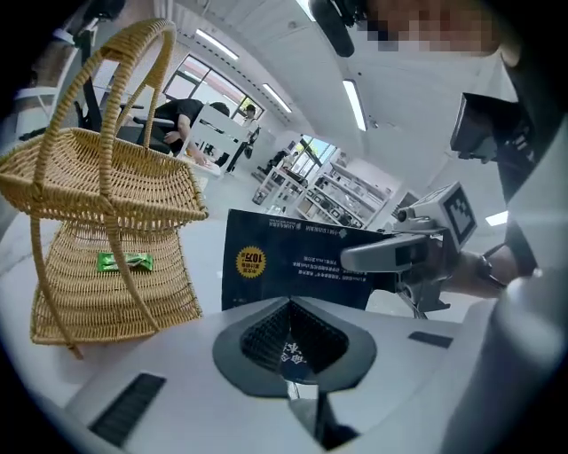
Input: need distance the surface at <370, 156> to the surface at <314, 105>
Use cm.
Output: 205.0 cm
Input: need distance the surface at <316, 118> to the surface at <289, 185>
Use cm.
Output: 217.1 cm
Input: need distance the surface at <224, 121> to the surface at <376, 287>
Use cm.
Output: 109.4 cm
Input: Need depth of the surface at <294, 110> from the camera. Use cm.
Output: 337.6 cm
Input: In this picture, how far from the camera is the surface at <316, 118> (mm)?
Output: 3142 mm
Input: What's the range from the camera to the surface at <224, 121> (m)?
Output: 0.693 m
